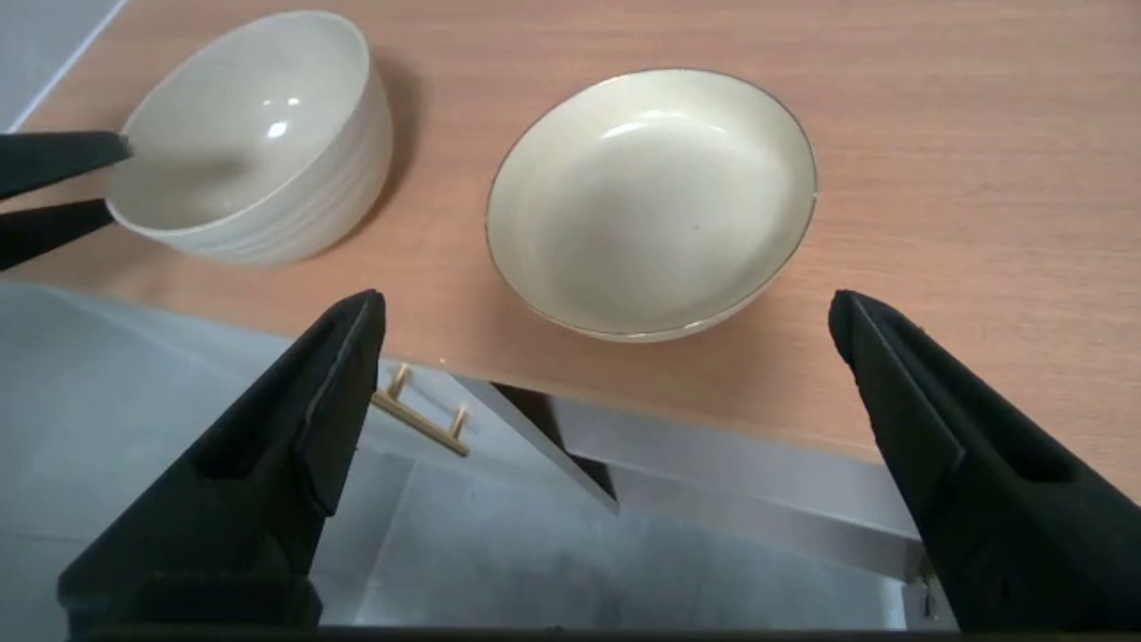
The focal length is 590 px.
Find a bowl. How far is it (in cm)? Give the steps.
Pixel: (651, 202)
Endpoints: (489, 205), (813, 205)
Size in the image = 813 − 489 = 324 px
Real size ≈ 15.2 cm
Depth = focal length × real size ÷ size in the image = 590 × 15.2 ÷ 324 = 27.7 cm
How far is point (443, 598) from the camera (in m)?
1.002
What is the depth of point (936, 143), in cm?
27.7
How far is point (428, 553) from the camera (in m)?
1.037
